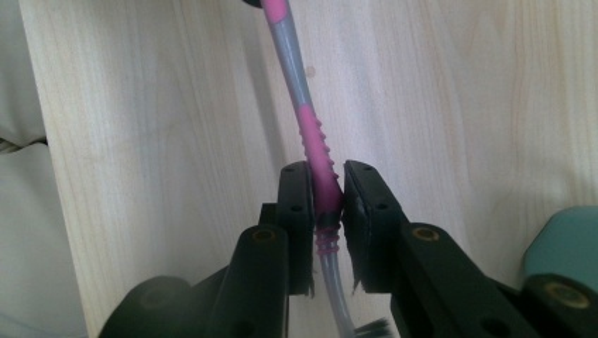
> Please report the distance between the lens and the spot at (x=412, y=320). In mm, please.
65 millimetres
> what is distance of the spot at (x=282, y=149) to the camera
In mm, please.
173 millimetres
> Estimate the true distance between the spot at (x=497, y=73) and the spot at (x=412, y=320). In mm, please.
163 millimetres
> Estimate depth: the spot at (x=559, y=42). In mm, please.
170 millimetres
> Depth reading at the spot at (x=497, y=73), in mm?
171 millimetres
> Is the spot at (x=339, y=95) at less than 200 millimetres from the camera? Reply YES or NO.
YES
> need distance the spot at (x=461, y=119) to the spot at (x=339, y=95)
In mm, please.
71 millimetres
> What's the 3D distance the spot at (x=282, y=149) to the spot at (x=559, y=42), in mm?
166 millimetres
